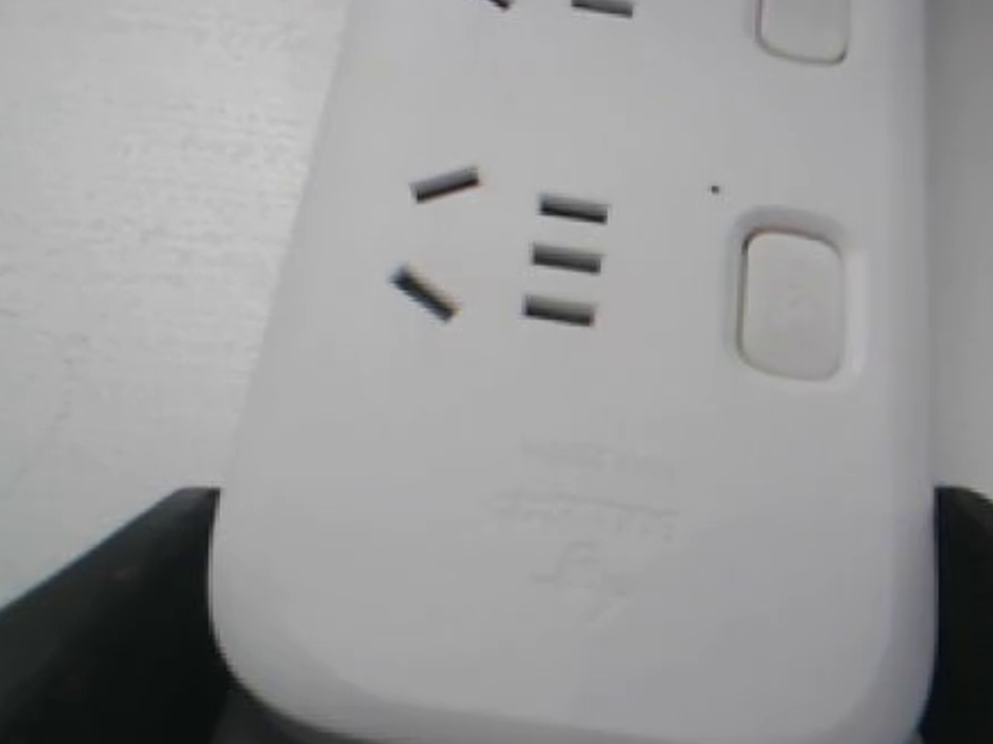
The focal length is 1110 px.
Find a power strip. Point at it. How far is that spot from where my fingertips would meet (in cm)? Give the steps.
Where the fingertips would meet: pixel (583, 614), depth ≈ 12.0 cm
Power strip: pixel (579, 502), depth ≈ 10.8 cm
Forward = object depth - fingertip depth = 10.8 - 12.0 = -1.2 cm
Right of the fingertips ≈ -0.1 cm
Down from the fingertips ≈ -1.4 cm
Total distance = √(forward² + right² + down²) = √((-1.2)² + (-0.1)² + (-1.4)²) = 1.8 cm
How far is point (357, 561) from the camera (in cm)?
10.5
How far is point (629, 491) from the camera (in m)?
0.109
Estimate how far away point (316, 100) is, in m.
0.160
